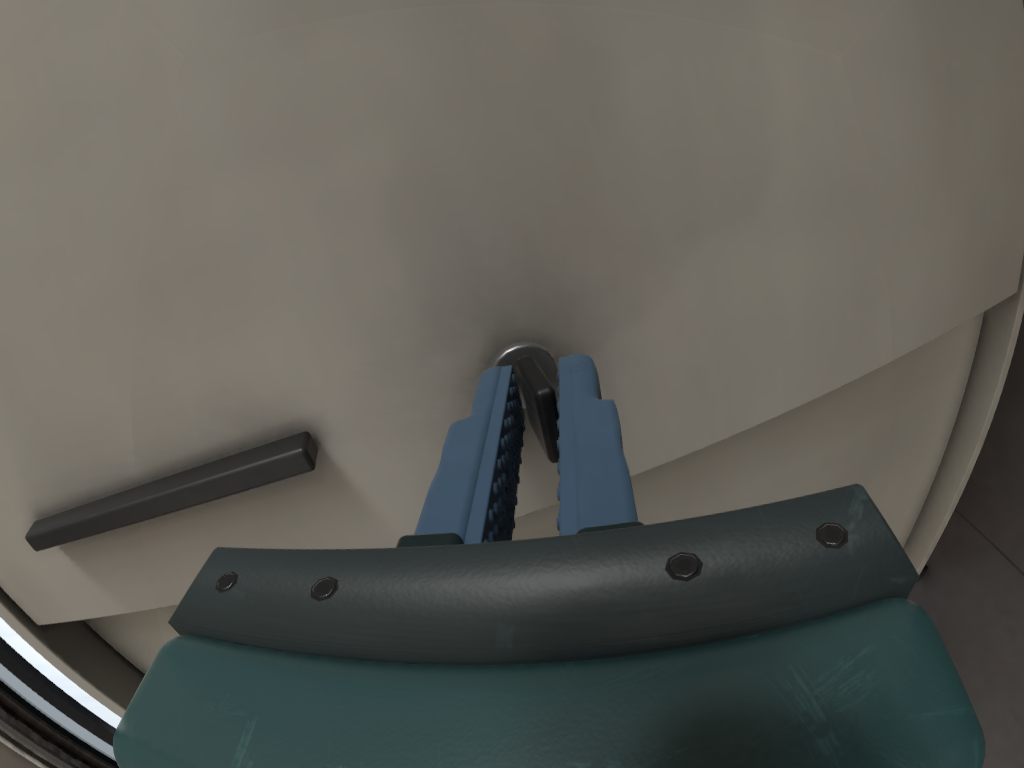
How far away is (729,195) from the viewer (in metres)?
0.151

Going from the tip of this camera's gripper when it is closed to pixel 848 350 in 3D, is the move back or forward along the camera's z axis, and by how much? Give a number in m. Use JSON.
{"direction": "forward", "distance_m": 0.050}

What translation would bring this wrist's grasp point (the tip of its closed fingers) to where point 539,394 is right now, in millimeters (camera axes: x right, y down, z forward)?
(-2, 1, -24)

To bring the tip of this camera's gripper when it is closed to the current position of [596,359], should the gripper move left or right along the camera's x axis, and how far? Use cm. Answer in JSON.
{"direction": "right", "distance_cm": 2.1}

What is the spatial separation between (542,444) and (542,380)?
0.022m

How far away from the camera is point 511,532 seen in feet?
0.354

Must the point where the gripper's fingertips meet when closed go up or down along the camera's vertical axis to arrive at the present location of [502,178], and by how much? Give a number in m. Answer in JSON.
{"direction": "up", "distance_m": 0.061}

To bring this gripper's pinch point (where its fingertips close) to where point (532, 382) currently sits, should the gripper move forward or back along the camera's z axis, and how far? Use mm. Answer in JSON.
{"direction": "back", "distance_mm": 19}

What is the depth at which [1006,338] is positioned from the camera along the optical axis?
263mm

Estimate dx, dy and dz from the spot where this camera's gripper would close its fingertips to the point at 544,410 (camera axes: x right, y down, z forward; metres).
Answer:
(0.000, 0.006, -0.022)

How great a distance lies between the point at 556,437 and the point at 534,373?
0.019 m

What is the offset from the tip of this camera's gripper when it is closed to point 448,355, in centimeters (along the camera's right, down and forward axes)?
(-3.0, -1.1, 0.3)

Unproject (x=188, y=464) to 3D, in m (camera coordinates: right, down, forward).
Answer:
(-0.119, 0.030, 0.149)

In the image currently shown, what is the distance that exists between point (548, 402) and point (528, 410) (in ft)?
0.074

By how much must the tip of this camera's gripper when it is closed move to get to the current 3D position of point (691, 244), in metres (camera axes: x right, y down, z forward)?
(0.054, -0.050, 0.005)

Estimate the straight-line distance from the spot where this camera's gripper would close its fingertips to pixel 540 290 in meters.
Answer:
0.031

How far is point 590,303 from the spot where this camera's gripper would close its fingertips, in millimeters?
33

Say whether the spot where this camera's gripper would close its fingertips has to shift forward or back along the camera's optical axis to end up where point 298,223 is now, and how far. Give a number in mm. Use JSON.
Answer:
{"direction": "back", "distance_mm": 28}

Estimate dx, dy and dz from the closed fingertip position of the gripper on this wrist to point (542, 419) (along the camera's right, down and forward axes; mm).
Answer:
(-1, 8, -20)

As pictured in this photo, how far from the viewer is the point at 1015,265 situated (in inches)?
8.77
